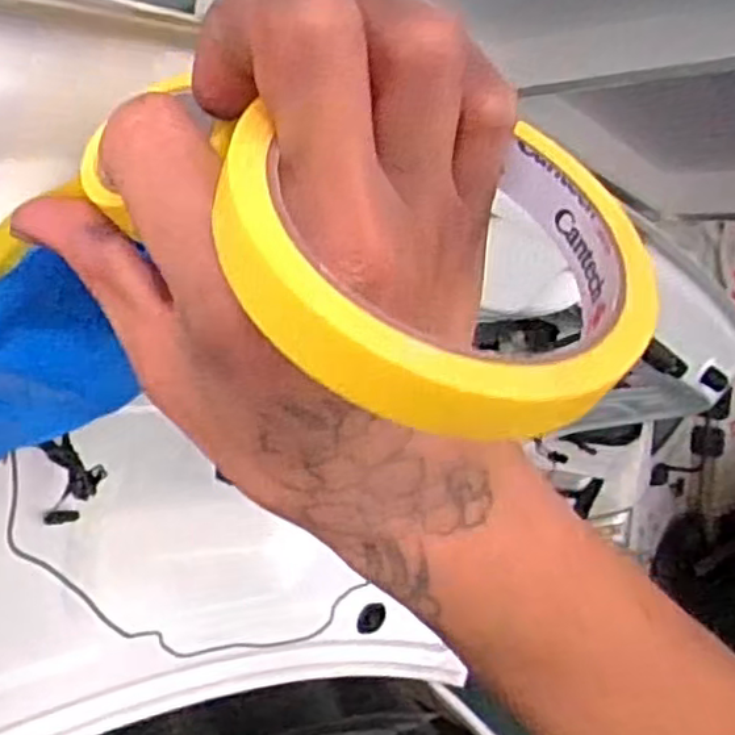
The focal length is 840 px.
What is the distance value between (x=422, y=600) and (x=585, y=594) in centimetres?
5.0

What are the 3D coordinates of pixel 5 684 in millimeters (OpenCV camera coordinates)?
(-265, 232, 623)

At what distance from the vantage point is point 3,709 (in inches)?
24.82

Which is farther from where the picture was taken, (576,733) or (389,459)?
(576,733)

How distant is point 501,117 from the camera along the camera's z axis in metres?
0.186

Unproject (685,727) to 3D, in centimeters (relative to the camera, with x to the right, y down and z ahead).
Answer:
(9.3, 10.5, 25.4)

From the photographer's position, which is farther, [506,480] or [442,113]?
[506,480]

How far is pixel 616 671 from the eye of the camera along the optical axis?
25.1 centimetres

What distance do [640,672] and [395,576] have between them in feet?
0.271

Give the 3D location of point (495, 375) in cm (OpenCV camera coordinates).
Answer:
(2.3, 0.1, 15.3)

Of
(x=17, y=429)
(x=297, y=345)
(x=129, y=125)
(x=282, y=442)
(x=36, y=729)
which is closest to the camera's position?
(x=297, y=345)

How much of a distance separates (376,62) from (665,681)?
196mm

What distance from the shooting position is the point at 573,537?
0.247 meters

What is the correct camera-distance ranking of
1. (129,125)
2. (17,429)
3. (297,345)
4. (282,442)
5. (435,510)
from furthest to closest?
(17,429)
(435,510)
(282,442)
(129,125)
(297,345)

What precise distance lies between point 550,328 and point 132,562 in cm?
41.4

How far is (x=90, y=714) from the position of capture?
68.3 centimetres

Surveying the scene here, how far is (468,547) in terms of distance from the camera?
0.754 ft

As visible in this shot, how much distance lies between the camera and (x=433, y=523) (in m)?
0.224

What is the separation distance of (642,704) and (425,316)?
0.139 meters

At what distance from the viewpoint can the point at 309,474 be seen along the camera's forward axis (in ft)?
0.680

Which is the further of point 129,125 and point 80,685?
point 80,685

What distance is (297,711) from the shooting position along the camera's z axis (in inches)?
46.73

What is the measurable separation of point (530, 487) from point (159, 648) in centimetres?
54.1
